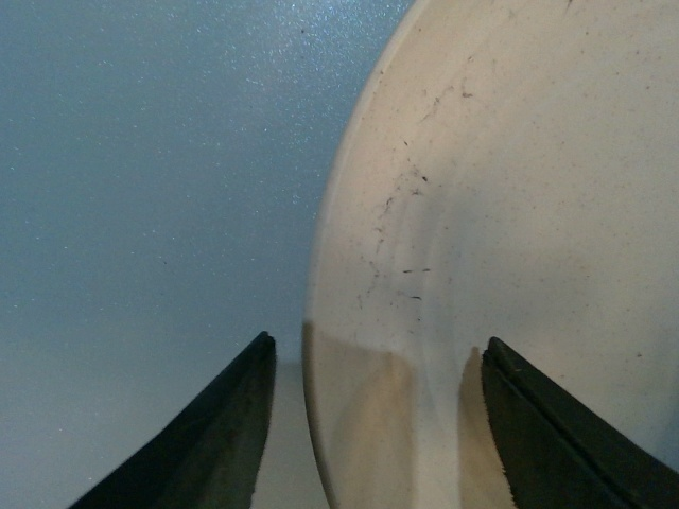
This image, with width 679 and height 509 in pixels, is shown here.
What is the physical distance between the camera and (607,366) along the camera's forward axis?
11.2 cm

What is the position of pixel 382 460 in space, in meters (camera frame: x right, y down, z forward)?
(0.010, 0.047, 0.099)

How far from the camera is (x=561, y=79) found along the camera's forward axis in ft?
0.343

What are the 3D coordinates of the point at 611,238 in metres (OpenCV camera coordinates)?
(0.071, -0.006, 0.109)

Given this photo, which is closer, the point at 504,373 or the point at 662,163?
the point at 504,373

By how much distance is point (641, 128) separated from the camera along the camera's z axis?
0.354 feet

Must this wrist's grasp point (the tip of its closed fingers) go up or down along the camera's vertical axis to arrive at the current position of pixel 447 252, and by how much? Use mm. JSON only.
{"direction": "up", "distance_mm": 23}

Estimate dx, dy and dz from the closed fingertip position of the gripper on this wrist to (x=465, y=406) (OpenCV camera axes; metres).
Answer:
(0.024, 0.016, 0.007)

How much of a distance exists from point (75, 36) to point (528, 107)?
120 mm

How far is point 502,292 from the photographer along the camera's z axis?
4.27 inches

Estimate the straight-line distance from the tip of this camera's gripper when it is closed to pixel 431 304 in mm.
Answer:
18

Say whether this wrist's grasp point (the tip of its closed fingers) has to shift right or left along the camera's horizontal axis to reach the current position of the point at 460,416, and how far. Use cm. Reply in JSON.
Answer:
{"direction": "right", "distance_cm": 2.2}

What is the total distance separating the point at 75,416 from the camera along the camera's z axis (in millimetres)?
118

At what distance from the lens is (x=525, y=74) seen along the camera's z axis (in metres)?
0.102

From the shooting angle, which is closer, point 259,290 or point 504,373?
point 504,373

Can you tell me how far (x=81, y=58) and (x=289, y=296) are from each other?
8.5 centimetres

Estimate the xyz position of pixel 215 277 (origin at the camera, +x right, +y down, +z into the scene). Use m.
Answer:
(-0.034, 0.005, 0.117)

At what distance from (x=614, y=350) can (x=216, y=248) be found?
0.111 metres

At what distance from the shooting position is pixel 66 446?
0.119 meters

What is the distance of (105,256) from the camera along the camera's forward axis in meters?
0.116

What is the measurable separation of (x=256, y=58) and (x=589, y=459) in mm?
116

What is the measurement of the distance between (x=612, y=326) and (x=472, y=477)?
2.14 inches

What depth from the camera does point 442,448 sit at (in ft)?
0.350

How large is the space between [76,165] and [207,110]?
3.8 centimetres

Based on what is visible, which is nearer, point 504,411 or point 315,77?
point 504,411
